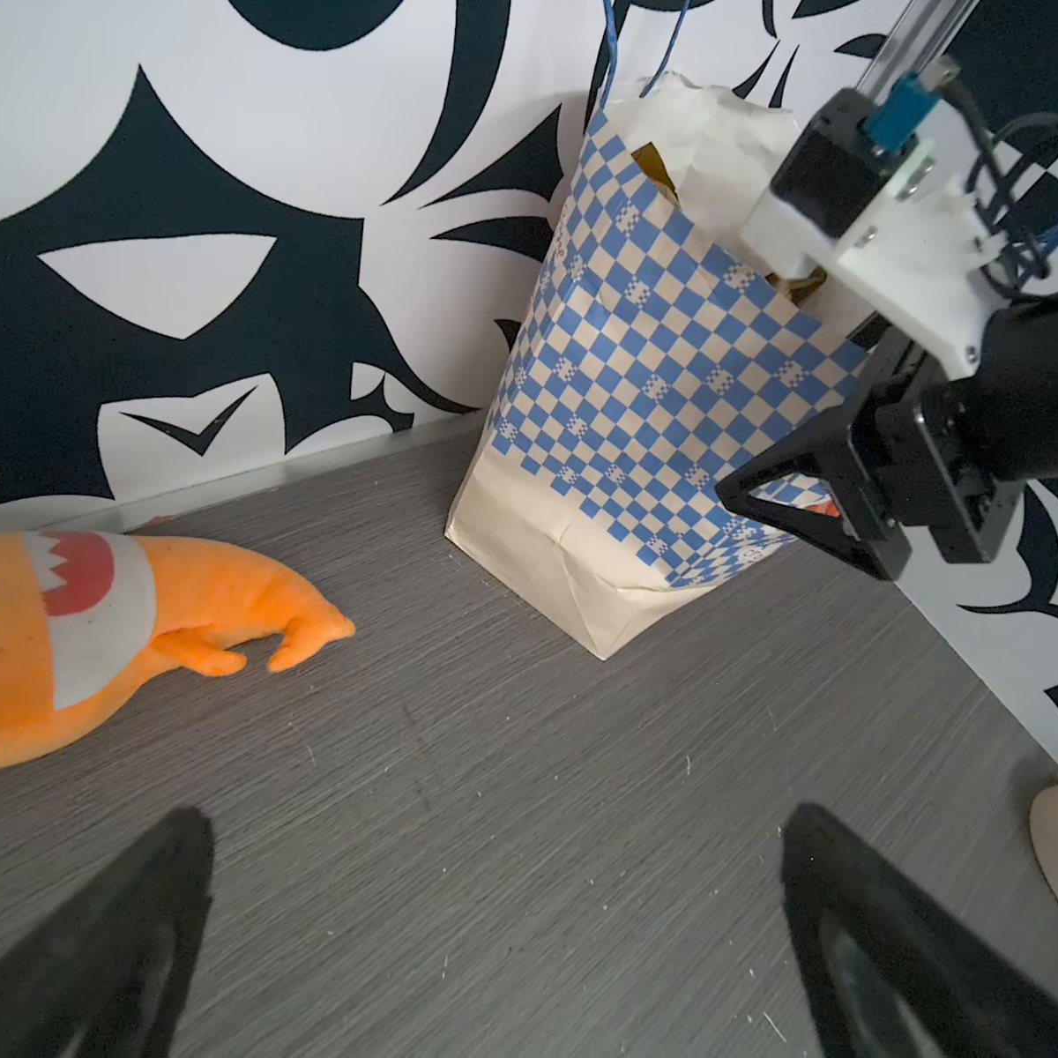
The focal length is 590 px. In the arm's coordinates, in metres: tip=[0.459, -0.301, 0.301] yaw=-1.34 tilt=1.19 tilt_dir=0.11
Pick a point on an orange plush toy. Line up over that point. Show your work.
Orange plush toy: pixel (7, 641)
Where the gripper would land: (336, 984)
Gap right in the image: about -0.166 m
Gap up in the image: about 0.103 m
Image right, in the arm's axes = (cos(yaw), sin(yaw)) = (cos(-1.34), sin(-1.34)) = (0.229, -0.973)
Image up, in the arm's axes = (-sin(yaw), cos(yaw)) = (0.973, 0.229)
Move = gap right * image right + gap up * image up = -0.166 * (0.229, -0.973) + 0.103 * (0.973, 0.229) = (0.062, 0.185) m
New position = tip + move = (0.459, -0.301) + (0.062, 0.185) = (0.521, -0.116) m
Length of the move = sqrt(0.062^2 + 0.185^2) = 0.195 m
Lined up before moving (within 0.02 m)? 0.195 >= 0.02, so no
